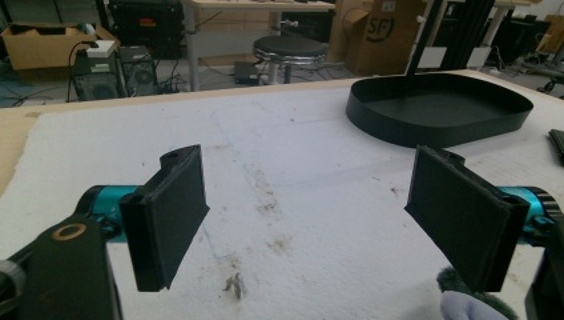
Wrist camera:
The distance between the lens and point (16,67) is 1.830 m.
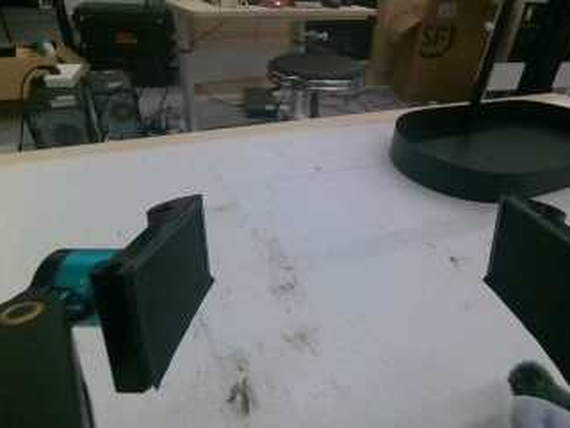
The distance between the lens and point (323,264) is 0.254 m.
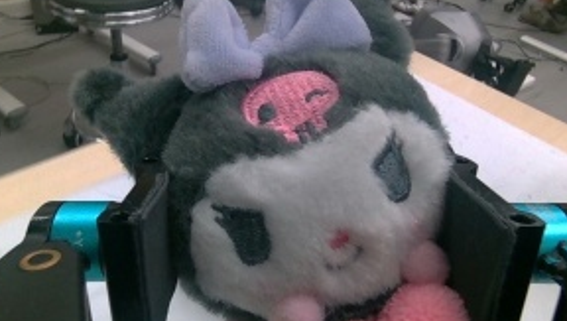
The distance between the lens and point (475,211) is 0.082 m.
